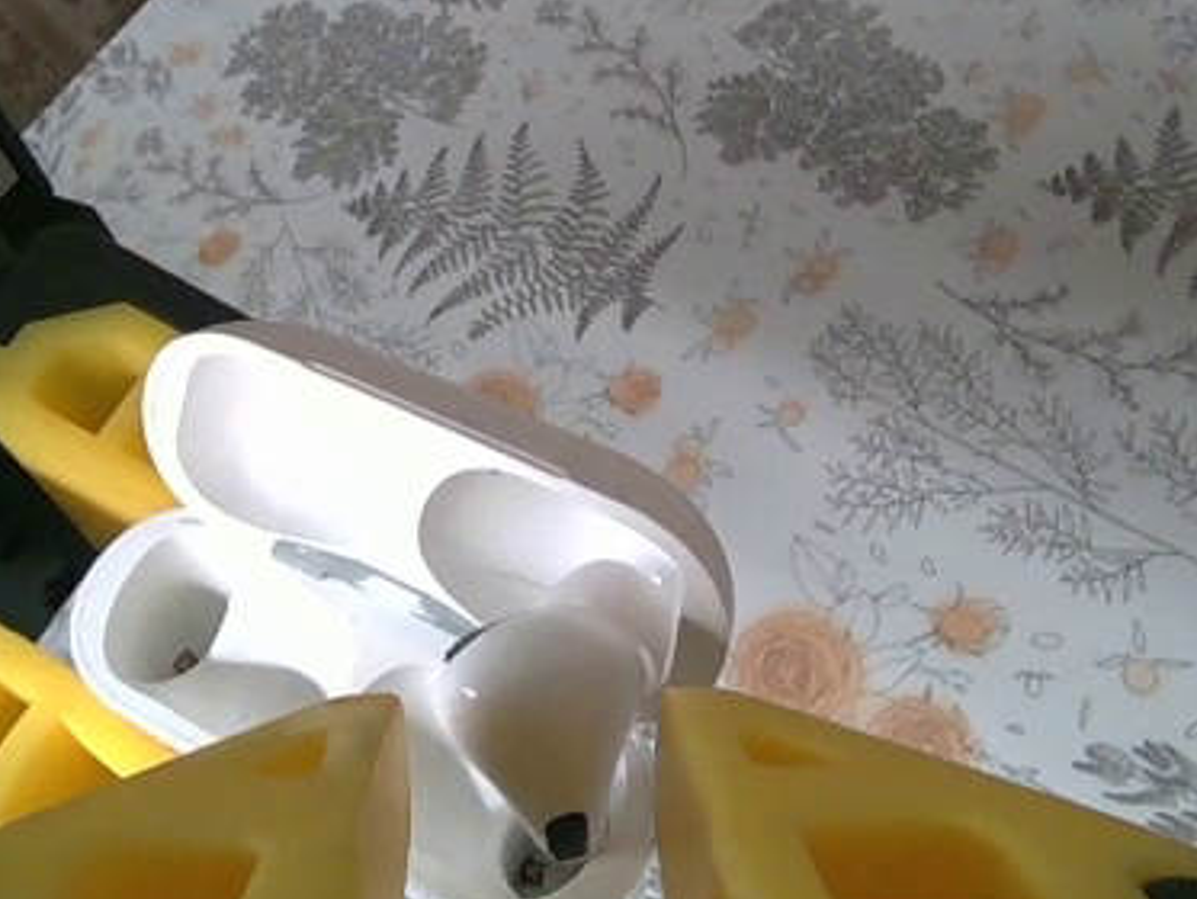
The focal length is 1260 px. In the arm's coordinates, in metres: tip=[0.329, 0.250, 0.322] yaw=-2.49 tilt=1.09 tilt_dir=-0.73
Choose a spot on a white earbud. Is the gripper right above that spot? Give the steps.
White earbud: at (556, 736)
Going straight down, the gripper lands at: (544, 758)
Error right in the image: about 0.000 m
Error up in the image: about 0.002 m
Image right, in the arm's axes = (cos(yaw), sin(yaw)) = (cos(-2.49), sin(-2.49)) = (-0.795, -0.606)
Image up, in the arm's axes = (-sin(yaw), cos(yaw)) = (0.606, -0.795)
Move = error right * image right + error up * image up = 0.000 * (-0.795, -0.606) + 0.002 * (0.606, -0.795) = (0.001, -0.002) m
Target = tip + move = (0.329, 0.250) + (0.001, -0.002) = (0.330, 0.248) m
Distance to move = sqrt(0.001^2 + (-0.002)^2) = 0.002 m
Lined up (within 0.02 m)? 0.002 < 0.02, so yes
